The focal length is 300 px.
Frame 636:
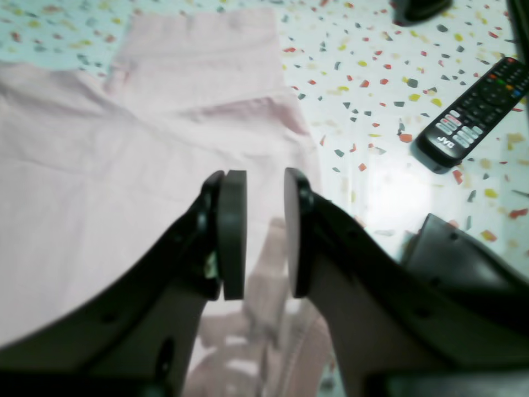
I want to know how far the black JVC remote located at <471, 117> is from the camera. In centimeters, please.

30.0 cm

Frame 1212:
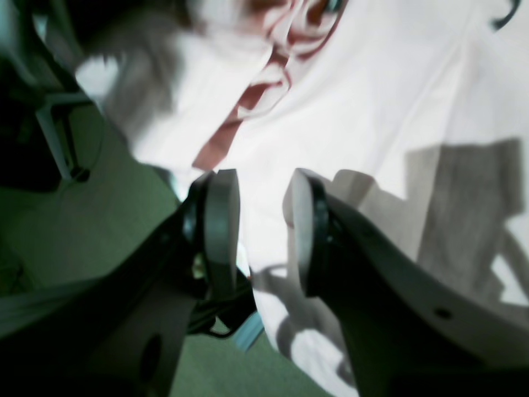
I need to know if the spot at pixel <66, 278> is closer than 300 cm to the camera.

yes

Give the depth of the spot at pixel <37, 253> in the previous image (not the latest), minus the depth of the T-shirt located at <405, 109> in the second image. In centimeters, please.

7.3 cm

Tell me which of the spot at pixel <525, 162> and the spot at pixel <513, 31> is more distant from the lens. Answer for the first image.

the spot at pixel <513, 31>

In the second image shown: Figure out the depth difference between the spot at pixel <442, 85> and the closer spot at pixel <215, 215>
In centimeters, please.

9.0 cm

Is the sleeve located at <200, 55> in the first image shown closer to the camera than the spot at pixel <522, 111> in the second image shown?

no

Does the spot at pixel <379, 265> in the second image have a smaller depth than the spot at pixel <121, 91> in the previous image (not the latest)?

yes

